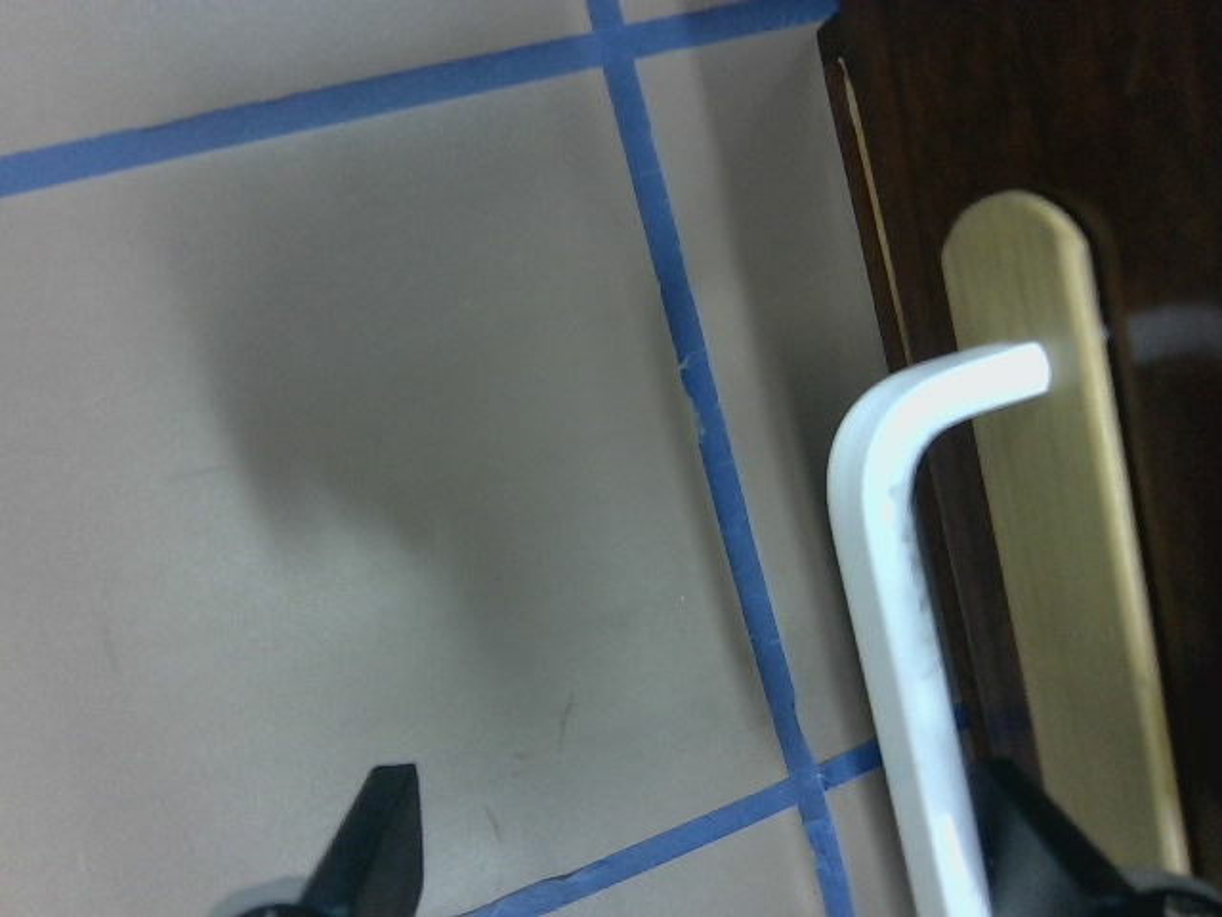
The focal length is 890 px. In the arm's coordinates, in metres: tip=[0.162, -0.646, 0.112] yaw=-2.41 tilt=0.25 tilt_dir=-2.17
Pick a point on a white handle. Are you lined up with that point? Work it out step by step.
White handle: at (900, 629)
Going straight down, the gripper lands at: (568, 631)
Error right in the image ≈ 0.054 m
Error up in the image ≈ 0.020 m
Image right, in the arm's axes = (cos(yaw), sin(yaw)) = (cos(-2.41), sin(-2.41)) = (-0.744, -0.668)
Image up, in the arm's axes = (-sin(yaw), cos(yaw)) = (0.668, -0.744)
Move = error right × image right + error up × image up = 0.054 × (-0.744, -0.668) + 0.020 × (0.668, -0.744) = (-0.027, -0.051) m
Goal = tip + move = (0.162, -0.646) + (-0.027, -0.051) = (0.135, -0.697) m
Distance to move = √((-0.027)² + (-0.051)²) = 0.058 m
Lined up (within 0.02 m)? 0.058 ≥ 0.02, so no
